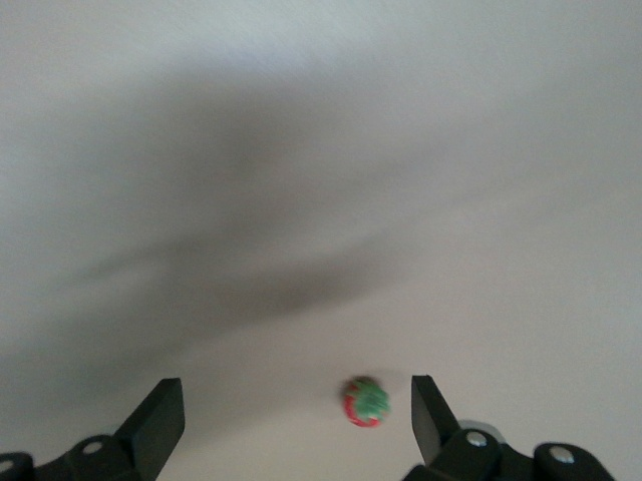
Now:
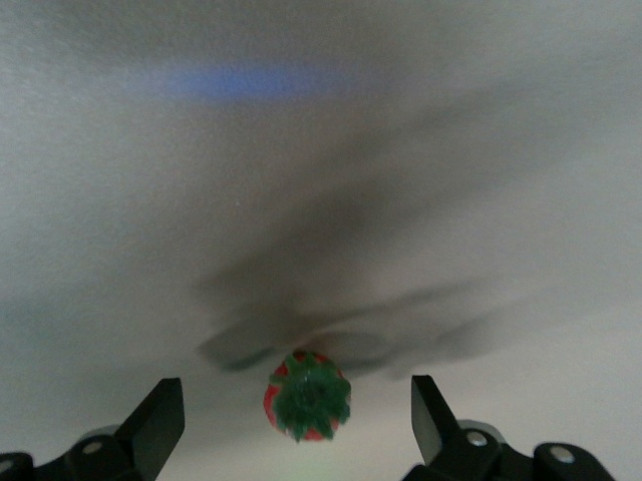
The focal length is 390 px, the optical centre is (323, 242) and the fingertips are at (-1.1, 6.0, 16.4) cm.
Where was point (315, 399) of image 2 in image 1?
[375, 402]
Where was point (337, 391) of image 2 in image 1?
[384, 398]
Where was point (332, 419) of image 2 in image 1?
[383, 413]
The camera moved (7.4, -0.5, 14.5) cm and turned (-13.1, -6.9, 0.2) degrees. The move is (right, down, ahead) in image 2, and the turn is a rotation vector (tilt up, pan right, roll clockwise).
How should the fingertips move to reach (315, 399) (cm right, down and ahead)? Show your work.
Match in image 1: (375, 402)
Lens distortion: small
With the camera's turn undone = (375, 402) rotated by (13.1, 6.9, -0.2) degrees = (419, 307)
Parallax in x = 419 - 315 = 104 px
Pixels from centre = 419 - 323 = 96 px
Depth = (focal length * move right - pixels from centre * move ahead) / parallax = (390 * 7.4 - 96 * 14.5) / 104 = (2886 - 1392) / 104 = 1494 / 104 = 14.4 cm
Right of the camera = (x - centre x) * depth / focal length = (315 - 323) * 14.4 / 390 = -0.3 cm
Down from the camera = (y - centre y) * depth / focal length = (399 - 242) * 14.4 / 390 = 5.8 cm
From the fingertips = (right, down, depth) - fingertips = (-0.3, 5.8, 14.4) - (-1.1, 6.0, 16.4) = (0.8, -0.2, -2.0) cm
Would the fingertips close on that exact spot? yes
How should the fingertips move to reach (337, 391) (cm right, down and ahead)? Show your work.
Match in image 1: (384, 398)
Lens distortion: small
With the camera's turn undone = (384, 398) rotated by (13.1, 6.9, -0.2) degrees = (428, 304)
Parallax in x = 428 - 337 = 91 px
Pixels from centre = 428 - 323 = 105 px
Depth = (focal length * move right - pixels from centre * move ahead) / parallax = (390 * 7.4 - 105 * 14.5) / 91 = (2886 - 1522.5) / 91 = 1363.5 / 91 = 15.0 cm
Right of the camera = (x - centre x) * depth / focal length = (337 - 323) * 15.0 / 390 = 0.5 cm
Down from the camera = (y - centre y) * depth / focal length = (391 - 242) * 15.0 / 390 = 5.7 cm
From the fingertips = (right, down, depth) - fingertips = (0.5, 5.7, 15.0) - (-1.1, 6.0, 16.4) = (1.6, -0.3, -1.4) cm
Would the fingertips close on that exact spot? yes
